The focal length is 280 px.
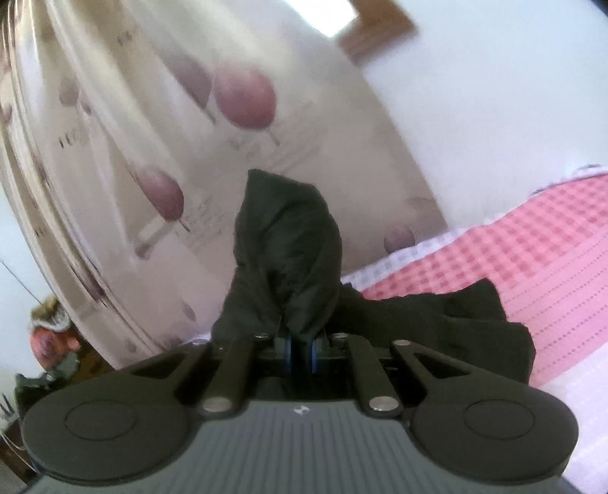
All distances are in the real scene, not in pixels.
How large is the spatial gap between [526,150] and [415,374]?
482 mm

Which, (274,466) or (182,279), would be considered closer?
(274,466)

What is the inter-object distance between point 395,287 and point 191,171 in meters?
0.432

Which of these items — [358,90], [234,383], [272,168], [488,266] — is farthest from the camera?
[272,168]

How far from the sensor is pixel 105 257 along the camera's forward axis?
71.5 centimetres

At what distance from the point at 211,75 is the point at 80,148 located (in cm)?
57.6

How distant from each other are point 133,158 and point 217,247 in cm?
27.4

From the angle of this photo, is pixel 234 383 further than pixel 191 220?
No

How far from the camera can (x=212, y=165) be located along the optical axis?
1.639ft

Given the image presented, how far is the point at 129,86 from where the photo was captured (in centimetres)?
44.7

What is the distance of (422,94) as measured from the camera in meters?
0.363

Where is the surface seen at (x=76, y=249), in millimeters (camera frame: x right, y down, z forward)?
(-798, -26, 752)

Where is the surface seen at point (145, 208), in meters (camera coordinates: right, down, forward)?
(-0.416, -0.128, 0.652)

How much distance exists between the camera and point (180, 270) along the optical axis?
2.377ft

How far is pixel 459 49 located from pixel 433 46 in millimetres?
43

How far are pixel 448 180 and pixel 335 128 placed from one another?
0.670 ft

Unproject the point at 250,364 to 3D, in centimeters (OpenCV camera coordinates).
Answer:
(-1.5, 3.1, 7.6)

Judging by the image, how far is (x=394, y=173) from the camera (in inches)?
16.70

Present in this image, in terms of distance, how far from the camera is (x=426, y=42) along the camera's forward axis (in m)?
0.316

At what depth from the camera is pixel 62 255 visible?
0.897 meters

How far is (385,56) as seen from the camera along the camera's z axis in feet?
1.144

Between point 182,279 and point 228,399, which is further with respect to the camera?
point 182,279

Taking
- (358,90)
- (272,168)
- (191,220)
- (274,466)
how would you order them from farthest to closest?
(191,220)
(272,168)
(358,90)
(274,466)
